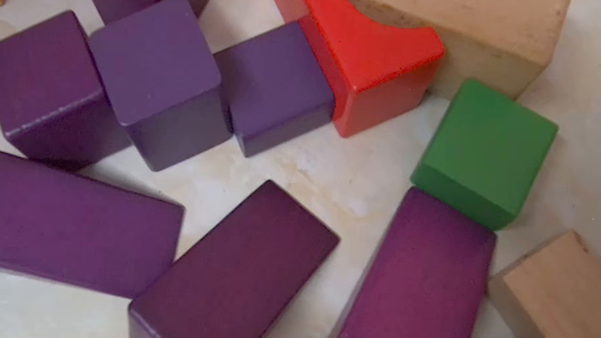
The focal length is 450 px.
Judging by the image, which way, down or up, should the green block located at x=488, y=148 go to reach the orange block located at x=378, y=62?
Up.
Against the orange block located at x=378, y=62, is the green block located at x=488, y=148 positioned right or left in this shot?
Right.
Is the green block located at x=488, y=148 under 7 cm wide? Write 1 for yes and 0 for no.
1
